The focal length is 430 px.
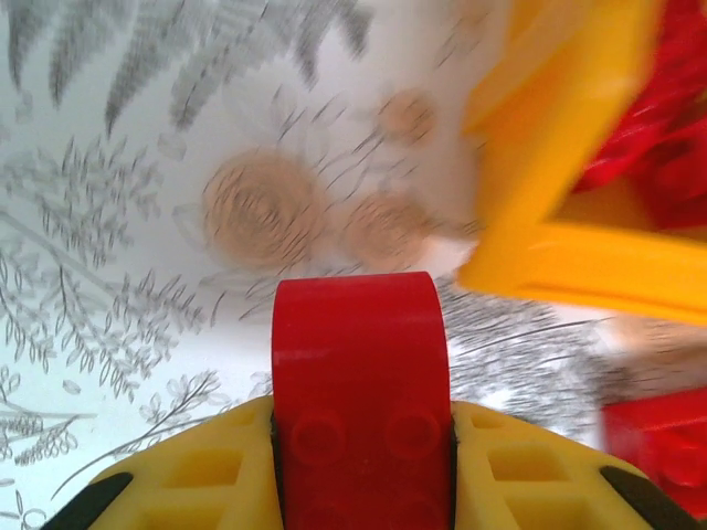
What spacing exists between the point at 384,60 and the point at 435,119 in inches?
1.03

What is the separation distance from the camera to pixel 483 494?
0.060 meters

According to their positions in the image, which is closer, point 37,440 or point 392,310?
point 392,310

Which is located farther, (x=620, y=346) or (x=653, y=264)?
(x=620, y=346)

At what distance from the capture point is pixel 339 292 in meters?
0.088

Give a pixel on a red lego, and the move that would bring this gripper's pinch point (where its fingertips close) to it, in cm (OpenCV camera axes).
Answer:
(359, 343), offset (-0.1, -2.0, -1.4)

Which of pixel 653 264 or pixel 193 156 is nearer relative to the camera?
pixel 653 264

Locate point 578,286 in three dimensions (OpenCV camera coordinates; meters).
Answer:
(0.060, 0.006, 0.116)

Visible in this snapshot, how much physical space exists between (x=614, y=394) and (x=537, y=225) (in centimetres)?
9.0

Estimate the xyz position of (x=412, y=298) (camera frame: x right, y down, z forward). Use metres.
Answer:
(0.011, 0.006, 0.084)

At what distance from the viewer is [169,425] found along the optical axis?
14.1cm

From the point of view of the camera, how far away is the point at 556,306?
0.152 metres

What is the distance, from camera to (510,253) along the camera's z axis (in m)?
0.112

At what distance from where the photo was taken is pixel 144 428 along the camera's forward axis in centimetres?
14.0

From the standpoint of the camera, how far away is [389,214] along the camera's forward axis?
146 mm

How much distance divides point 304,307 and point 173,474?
0.036 metres

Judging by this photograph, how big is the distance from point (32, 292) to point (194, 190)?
61 mm

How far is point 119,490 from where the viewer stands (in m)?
0.059
